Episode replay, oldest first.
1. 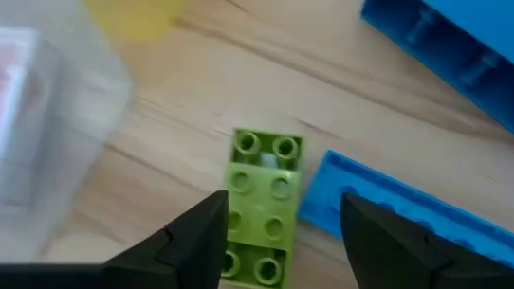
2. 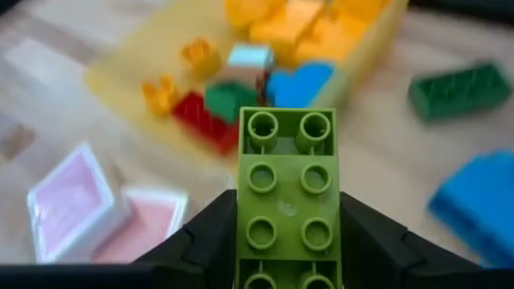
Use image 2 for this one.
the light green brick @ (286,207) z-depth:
94 mm.
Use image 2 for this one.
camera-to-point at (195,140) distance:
283 mm.
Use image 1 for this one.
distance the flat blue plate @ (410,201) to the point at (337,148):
39 mm.
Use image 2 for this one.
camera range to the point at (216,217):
81 mm.
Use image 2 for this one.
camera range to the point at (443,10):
311 mm.
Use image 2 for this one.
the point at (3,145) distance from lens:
327 mm.
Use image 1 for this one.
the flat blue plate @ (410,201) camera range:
131 mm.
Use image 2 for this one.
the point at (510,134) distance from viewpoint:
233 mm.
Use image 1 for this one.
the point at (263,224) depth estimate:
115 mm.
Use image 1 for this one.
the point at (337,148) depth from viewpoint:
148 mm.
